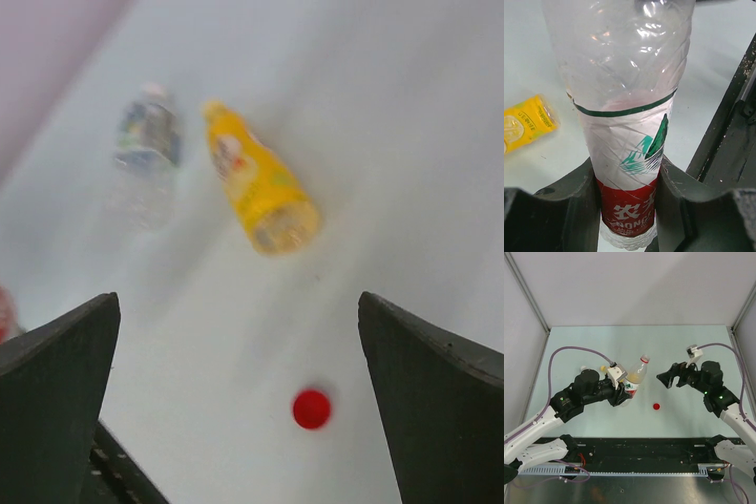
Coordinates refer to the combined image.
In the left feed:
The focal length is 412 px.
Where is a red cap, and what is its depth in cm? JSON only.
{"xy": [312, 409], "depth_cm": 34.0}
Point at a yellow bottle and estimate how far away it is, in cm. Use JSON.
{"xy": [262, 189], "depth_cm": 36.9}
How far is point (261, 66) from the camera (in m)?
0.53
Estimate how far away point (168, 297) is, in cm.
45.7
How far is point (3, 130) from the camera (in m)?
0.72
